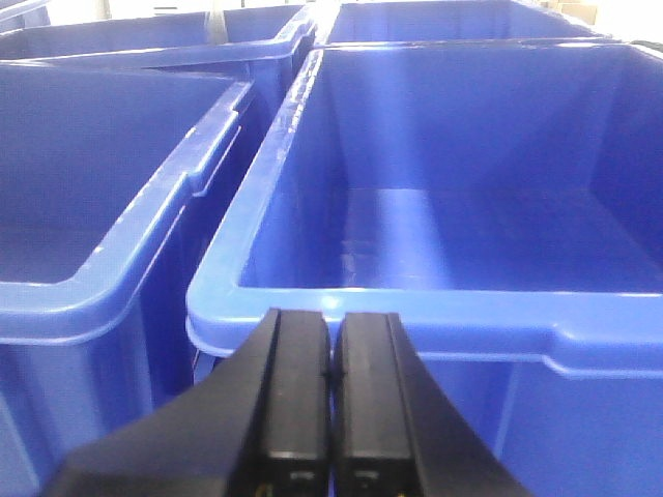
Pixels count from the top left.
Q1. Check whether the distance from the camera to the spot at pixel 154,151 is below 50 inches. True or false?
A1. true

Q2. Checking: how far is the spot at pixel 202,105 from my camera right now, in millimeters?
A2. 484 millimeters

